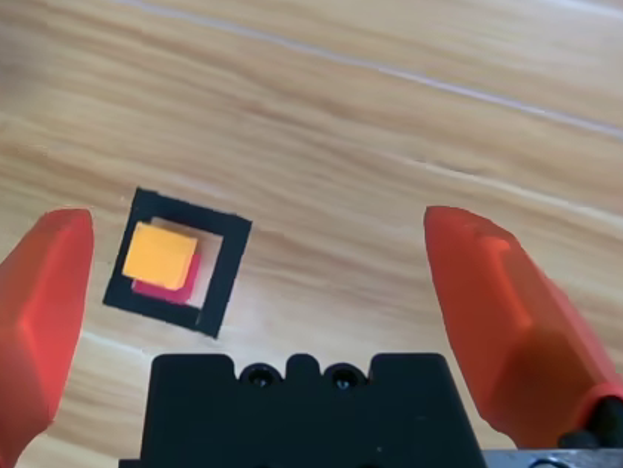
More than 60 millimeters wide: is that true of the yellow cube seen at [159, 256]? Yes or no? no
